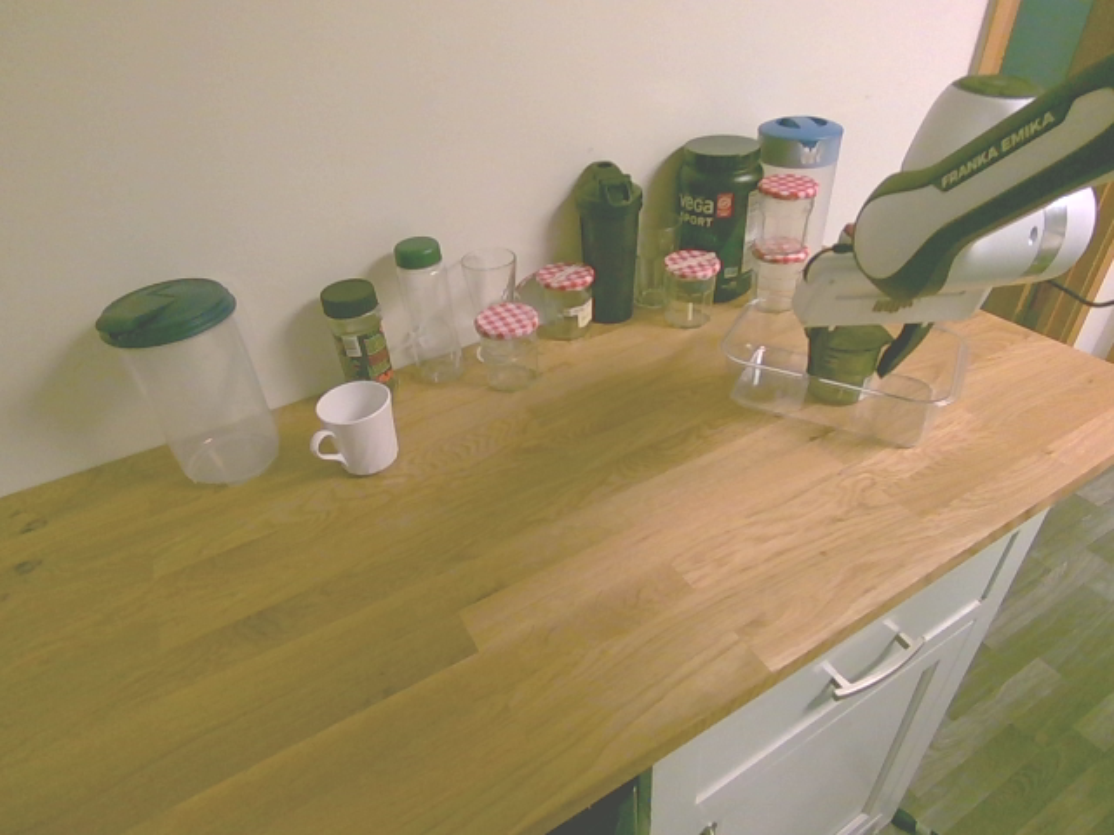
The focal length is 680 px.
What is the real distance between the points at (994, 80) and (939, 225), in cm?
17.7
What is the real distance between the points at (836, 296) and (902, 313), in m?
0.083
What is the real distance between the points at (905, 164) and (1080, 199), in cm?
14.2
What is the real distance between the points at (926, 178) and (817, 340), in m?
0.295
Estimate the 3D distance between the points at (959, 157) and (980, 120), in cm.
11.6
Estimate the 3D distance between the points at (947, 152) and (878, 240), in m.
0.120
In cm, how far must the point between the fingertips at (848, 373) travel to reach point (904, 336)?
7.6
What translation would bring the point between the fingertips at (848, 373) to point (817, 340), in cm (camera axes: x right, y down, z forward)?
-5.7, -3.4, -5.0
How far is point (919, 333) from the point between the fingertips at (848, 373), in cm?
9.2
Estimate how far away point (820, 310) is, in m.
0.713
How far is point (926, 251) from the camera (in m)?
0.499
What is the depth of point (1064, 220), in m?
0.512
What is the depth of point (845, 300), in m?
0.704
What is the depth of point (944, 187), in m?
0.476
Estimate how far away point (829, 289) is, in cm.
69.1
